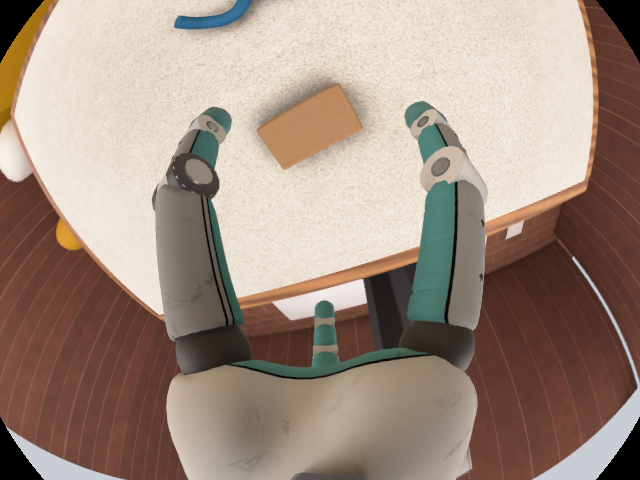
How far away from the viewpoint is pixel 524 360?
99.8 cm

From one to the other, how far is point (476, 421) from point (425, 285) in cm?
188.4

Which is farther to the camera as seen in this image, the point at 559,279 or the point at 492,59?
the point at 559,279

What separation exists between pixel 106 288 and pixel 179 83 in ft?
6.349

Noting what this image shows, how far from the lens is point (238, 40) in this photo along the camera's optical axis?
217 mm

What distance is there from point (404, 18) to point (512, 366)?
206.3 cm

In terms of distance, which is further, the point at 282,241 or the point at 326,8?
the point at 282,241

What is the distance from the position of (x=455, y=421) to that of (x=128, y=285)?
0.953m

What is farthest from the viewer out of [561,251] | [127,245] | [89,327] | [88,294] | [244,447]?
[561,251]

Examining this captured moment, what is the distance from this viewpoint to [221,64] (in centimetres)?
24.0

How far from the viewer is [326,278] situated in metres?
0.551

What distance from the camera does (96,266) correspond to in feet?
3.763

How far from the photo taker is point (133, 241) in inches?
18.21

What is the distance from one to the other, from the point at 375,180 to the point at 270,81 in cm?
24.5

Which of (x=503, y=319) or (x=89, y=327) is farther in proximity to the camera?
(x=503, y=319)

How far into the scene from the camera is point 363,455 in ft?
0.068

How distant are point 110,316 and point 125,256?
1.410 meters

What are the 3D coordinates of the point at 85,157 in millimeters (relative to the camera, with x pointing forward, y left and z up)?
(291, 578, 203)

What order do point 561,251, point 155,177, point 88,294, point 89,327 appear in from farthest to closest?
1. point 561,251
2. point 88,294
3. point 89,327
4. point 155,177

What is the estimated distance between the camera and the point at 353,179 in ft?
1.238

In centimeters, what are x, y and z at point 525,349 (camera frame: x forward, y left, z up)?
(105.0, -164.0, -87.4)

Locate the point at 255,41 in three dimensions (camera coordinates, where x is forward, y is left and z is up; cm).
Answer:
(22.2, 9.5, 29.3)

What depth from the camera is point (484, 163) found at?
341 millimetres
